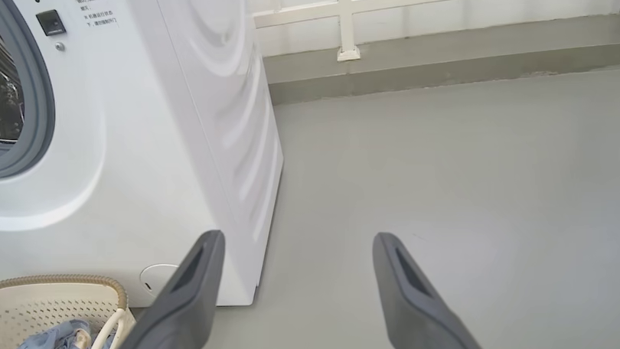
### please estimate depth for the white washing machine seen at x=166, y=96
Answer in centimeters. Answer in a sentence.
Seen from the camera, the white washing machine seen at x=166, y=96 lies at a depth of 36.3 centimeters.

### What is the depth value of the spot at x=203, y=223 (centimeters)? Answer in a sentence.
The spot at x=203, y=223 appears at a camera distance of 46.0 centimeters.

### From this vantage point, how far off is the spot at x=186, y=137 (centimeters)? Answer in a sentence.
Looking through the camera, the spot at x=186, y=137 is about 39.7 centimeters away.

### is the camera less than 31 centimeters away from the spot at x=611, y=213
No.

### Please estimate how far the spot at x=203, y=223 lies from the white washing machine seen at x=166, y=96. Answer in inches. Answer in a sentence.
The distance of the spot at x=203, y=223 from the white washing machine seen at x=166, y=96 is about 6.6 inches.

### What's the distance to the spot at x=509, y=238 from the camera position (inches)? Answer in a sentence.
From the lens, the spot at x=509, y=238 is about 25.0 inches away.

